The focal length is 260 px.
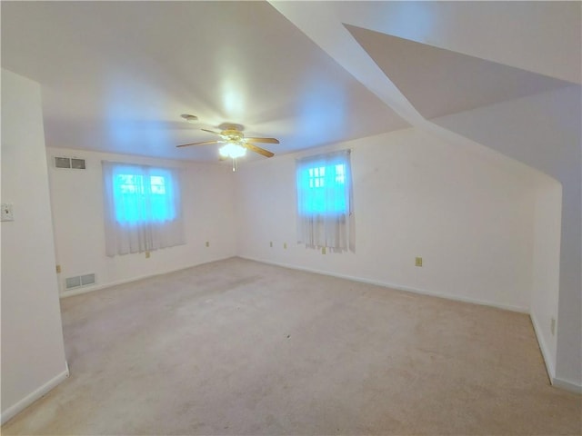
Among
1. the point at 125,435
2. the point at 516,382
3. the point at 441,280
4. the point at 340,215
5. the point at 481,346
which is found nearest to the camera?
the point at 125,435

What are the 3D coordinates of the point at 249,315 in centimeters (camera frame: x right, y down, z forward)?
(-44, 104, 276)

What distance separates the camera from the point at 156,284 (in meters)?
3.92

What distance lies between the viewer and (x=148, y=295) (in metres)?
3.46

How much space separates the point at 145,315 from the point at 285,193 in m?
2.83

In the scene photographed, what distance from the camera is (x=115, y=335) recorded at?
2.40 metres

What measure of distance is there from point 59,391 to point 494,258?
153 inches

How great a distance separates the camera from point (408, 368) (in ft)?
6.03

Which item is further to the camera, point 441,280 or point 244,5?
point 441,280

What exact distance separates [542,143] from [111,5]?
7.76 feet

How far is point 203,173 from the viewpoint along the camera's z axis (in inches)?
203

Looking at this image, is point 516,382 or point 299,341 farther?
point 299,341

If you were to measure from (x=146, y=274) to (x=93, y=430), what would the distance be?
327 cm

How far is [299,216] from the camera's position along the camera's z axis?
4.39 m

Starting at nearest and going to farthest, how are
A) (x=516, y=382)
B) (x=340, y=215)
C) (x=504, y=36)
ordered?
(x=504, y=36)
(x=516, y=382)
(x=340, y=215)

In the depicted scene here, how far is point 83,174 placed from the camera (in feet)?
12.2

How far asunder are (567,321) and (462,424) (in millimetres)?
939

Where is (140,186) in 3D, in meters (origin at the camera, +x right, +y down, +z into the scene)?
(-2.44, -0.51, 4.20)

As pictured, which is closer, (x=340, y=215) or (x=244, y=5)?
(x=244, y=5)

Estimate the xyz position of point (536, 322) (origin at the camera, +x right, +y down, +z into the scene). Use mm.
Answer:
(2151, 911, 2264)

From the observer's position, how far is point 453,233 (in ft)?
9.78

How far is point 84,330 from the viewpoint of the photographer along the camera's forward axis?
2521mm

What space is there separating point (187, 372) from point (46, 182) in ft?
5.27
